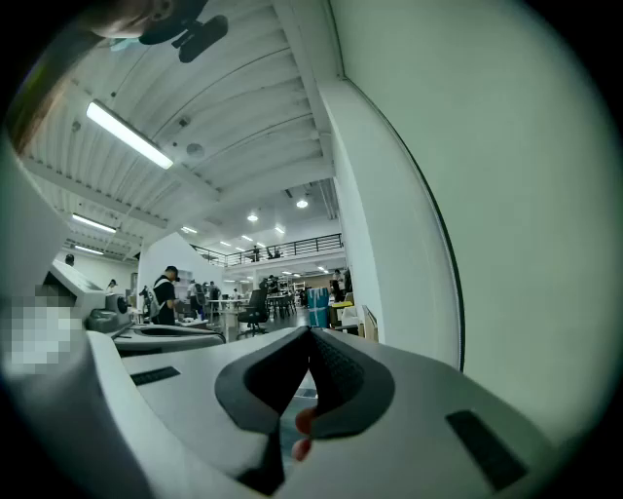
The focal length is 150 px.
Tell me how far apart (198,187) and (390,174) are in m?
2.638

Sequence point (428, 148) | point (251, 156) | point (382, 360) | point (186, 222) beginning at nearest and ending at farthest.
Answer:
point (382, 360), point (428, 148), point (251, 156), point (186, 222)

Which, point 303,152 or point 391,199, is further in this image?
point 303,152

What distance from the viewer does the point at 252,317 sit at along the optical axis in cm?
258.7

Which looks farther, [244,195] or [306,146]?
[244,195]

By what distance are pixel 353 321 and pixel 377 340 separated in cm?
119.0

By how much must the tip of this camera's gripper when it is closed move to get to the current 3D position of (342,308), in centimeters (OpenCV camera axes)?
(55.4, 99.5, 241.8)

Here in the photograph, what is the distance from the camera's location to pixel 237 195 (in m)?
2.160

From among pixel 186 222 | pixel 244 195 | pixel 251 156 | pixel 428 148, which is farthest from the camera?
pixel 186 222

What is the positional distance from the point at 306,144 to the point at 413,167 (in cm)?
178.4

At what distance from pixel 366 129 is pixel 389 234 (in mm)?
517

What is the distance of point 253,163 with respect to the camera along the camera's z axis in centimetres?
185.3

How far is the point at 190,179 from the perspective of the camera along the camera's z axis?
1.711 m

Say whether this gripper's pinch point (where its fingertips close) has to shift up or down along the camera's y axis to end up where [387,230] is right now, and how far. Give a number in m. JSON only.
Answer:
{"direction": "up", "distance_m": 0.114}

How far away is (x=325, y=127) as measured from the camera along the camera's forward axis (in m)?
1.319

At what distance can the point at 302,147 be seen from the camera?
1.762 m

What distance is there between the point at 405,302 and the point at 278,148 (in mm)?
2154

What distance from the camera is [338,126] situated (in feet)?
1.866

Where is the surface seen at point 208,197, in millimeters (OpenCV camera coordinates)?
(-1750, -906, 2105)

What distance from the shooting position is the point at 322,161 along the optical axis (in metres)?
1.933

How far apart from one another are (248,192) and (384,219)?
2240 mm

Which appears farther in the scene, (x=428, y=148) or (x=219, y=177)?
(x=219, y=177)

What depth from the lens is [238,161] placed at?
176.1 cm

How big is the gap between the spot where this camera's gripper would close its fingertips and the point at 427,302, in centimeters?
41.5

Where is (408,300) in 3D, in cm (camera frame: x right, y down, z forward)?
(26.7, 13.9, 35.2)

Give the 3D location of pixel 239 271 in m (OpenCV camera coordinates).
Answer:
(-2.217, 0.639, 4.222)

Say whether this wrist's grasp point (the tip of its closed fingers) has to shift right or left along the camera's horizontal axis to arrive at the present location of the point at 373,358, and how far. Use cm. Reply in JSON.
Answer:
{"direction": "right", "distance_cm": 3.9}
